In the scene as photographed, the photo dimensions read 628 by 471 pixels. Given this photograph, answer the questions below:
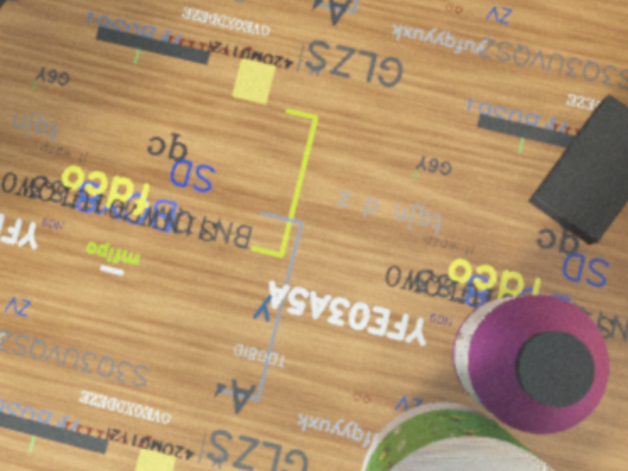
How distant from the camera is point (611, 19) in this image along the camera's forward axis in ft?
1.870

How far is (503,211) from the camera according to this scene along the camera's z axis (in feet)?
1.855

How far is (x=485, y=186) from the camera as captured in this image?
56.7 centimetres

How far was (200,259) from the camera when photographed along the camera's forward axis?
0.572 metres

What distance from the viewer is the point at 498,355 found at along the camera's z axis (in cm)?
44.6

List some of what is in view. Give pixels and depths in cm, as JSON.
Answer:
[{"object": "box", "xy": [600, 169], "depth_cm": 54.0}, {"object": "bottle", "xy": [532, 362], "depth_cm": 41.9}]

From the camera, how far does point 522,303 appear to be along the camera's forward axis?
459 millimetres
